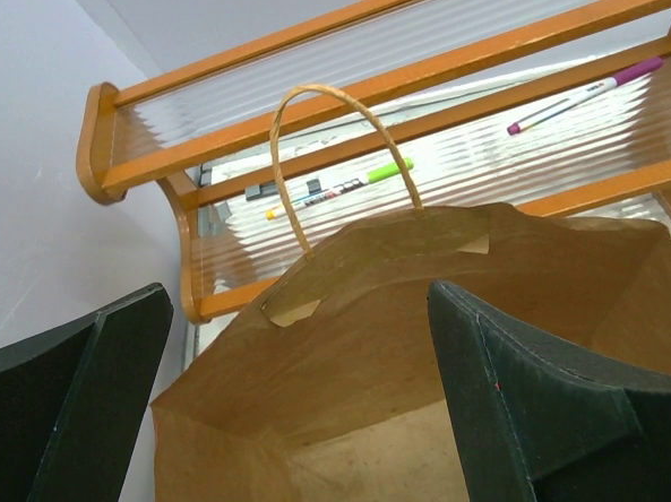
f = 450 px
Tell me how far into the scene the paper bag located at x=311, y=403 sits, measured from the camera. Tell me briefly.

Roughly 396 millimeters.

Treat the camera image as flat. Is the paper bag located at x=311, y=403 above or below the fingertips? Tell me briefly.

The paper bag located at x=311, y=403 appears below the fingertips in the camera image.

